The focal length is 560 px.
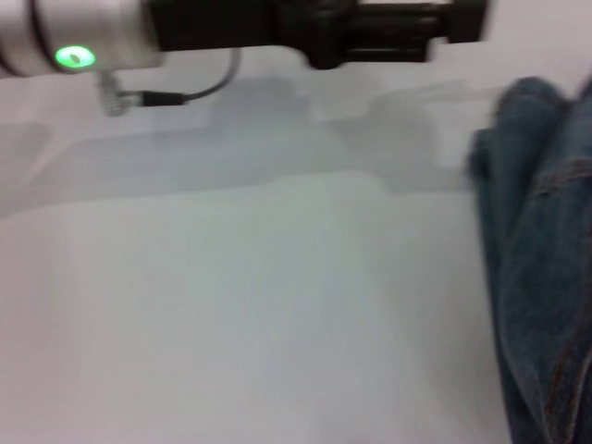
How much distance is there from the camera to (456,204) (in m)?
0.30

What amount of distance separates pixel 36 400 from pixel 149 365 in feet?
0.18

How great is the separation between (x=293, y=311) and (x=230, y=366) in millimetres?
40

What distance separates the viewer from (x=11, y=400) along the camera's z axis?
0.27 metres

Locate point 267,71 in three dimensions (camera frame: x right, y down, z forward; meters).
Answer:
(-0.025, -0.108, 0.400)

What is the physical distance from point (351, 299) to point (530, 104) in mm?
154

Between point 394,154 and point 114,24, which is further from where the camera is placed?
point 394,154

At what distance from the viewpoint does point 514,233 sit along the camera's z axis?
27.1 centimetres

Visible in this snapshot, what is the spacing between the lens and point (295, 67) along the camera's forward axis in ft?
1.31

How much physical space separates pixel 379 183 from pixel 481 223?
2.40 inches

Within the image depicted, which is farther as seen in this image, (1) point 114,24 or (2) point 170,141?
(2) point 170,141

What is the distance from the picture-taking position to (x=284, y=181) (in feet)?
1.09

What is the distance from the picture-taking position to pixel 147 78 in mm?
414

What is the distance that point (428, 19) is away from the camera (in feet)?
0.76

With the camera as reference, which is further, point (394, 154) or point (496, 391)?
point (394, 154)

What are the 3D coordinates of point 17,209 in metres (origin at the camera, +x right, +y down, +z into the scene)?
(-0.174, -0.008, 0.345)

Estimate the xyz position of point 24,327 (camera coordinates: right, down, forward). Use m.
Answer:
(-0.143, 0.054, 0.290)

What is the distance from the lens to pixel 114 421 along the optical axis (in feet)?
0.83

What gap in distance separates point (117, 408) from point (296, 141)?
0.605ft

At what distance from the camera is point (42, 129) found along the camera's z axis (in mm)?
392

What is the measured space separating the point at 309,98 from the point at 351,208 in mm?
102
